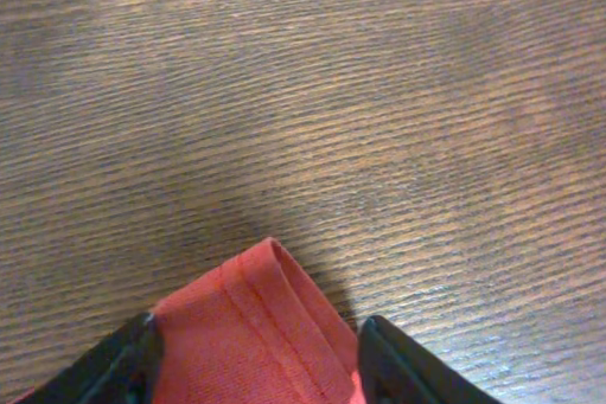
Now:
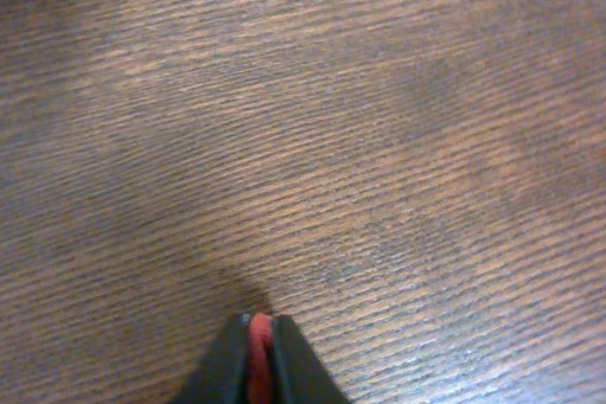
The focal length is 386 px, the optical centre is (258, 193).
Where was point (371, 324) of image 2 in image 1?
[403, 252]
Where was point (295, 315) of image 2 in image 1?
[331, 239]
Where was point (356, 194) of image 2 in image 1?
[396, 130]
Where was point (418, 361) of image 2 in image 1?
[444, 290]
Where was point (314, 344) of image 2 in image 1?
[348, 267]
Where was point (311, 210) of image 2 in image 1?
[352, 141]
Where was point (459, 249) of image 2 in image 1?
[490, 189]
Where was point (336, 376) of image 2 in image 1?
[366, 298]
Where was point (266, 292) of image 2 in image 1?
[304, 215]
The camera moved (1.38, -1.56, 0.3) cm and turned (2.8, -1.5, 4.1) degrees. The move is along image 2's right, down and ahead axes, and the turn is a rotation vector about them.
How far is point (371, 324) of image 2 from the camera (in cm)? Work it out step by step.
Same point in image 1: (403, 252)
Lens distortion: small
Corrected for the turn = (403, 252) rotated by (-2.8, 1.5, -4.1) degrees = (420, 261)
Parallax in y = 261 - 324 = -63 px
Pixels from centre = 261 - 193 = 68 px
Depth = (focal length · move down - pixels from centre · move ahead) / parallax = (386 · (-1.56) - 68 · 0.3) / (-63) = (-602.16 - 20.4) / (-63) = -622.56 / (-63) = 9.9 cm
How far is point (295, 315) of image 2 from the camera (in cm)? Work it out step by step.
Same point in image 1: (331, 239)
Lens distortion: small
Corrected for the turn = (331, 239) rotated by (-2.8, 1.5, -4.1) degrees = (346, 253)
Parallax in y = 253 - 315 = -62 px
Pixels from centre = 253 - 193 = 60 px
Depth = (focal length · move down - pixels from centre · move ahead) / parallax = (386 · (-1.56) - 60 · 0.3) / (-62) = (-602.16 - 18) / (-62) = -620.16 / (-62) = 10.0 cm
